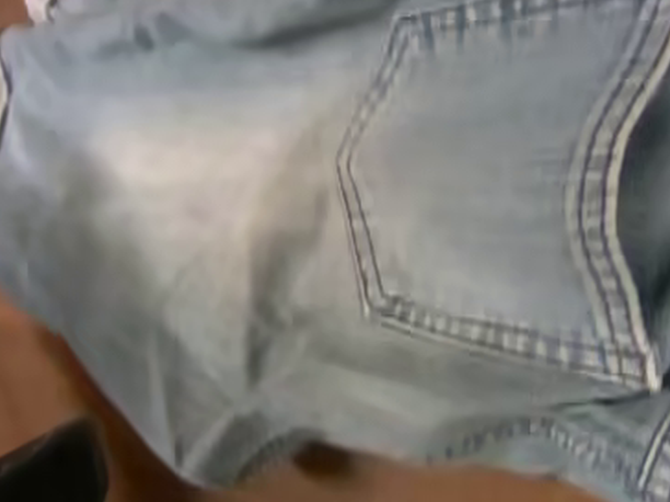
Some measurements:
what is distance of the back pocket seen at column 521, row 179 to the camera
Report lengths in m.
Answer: Approx. 0.220 m
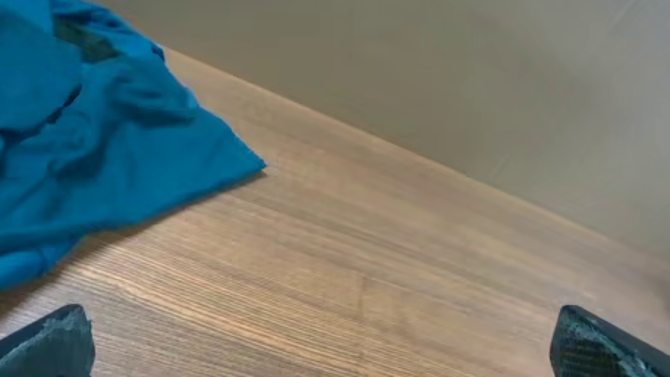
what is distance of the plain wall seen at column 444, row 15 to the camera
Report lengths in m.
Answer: Approx. 0.544 m
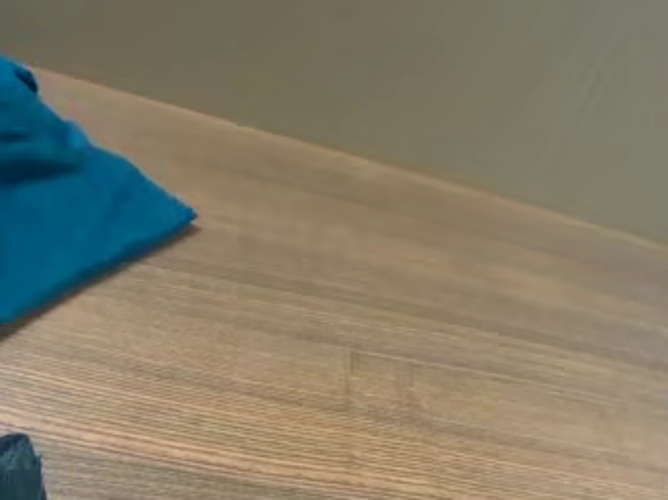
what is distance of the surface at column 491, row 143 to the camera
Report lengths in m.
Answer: Approx. 0.618 m
